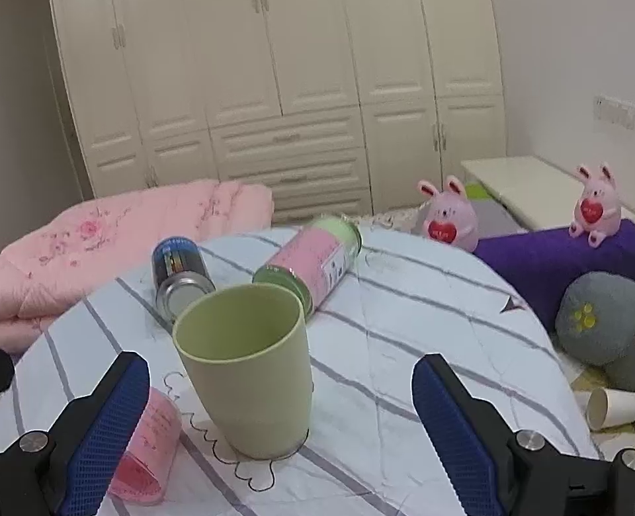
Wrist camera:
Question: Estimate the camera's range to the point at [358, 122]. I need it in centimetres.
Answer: That's 201 centimeters.

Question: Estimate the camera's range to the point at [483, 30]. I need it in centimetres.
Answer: That's 176 centimeters.

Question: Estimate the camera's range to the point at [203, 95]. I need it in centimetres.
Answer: That's 194 centimeters.

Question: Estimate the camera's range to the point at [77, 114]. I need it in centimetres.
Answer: That's 196 centimeters.

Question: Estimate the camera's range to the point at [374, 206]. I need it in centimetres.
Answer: That's 219 centimeters.

